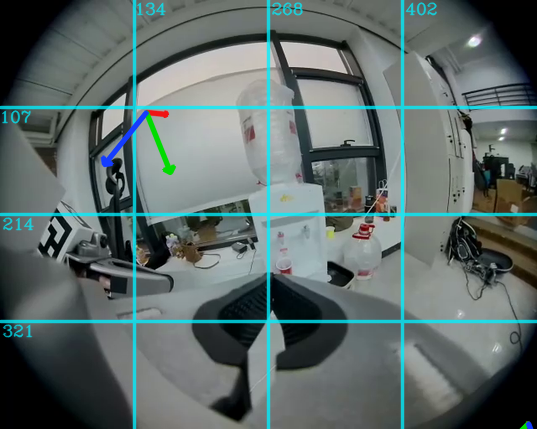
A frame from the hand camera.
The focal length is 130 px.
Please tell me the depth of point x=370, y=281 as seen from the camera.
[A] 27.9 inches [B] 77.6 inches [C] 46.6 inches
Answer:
[A]
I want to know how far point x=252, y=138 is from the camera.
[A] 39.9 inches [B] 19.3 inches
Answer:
[B]
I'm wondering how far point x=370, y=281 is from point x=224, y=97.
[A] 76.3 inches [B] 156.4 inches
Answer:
[A]
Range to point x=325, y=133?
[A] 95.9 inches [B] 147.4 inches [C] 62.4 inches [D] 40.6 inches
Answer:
[D]
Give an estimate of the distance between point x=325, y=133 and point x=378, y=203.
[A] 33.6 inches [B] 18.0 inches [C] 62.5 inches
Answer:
[A]
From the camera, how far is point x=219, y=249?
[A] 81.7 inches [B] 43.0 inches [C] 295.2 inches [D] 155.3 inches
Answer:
[B]
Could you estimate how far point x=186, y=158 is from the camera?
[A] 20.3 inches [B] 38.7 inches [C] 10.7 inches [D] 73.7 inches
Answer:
[B]
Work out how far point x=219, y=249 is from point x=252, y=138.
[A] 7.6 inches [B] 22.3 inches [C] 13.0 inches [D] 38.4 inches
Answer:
[D]
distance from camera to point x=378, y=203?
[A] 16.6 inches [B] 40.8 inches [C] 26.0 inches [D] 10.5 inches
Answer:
[B]
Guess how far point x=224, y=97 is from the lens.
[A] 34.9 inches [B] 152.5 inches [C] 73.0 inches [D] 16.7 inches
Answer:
[A]
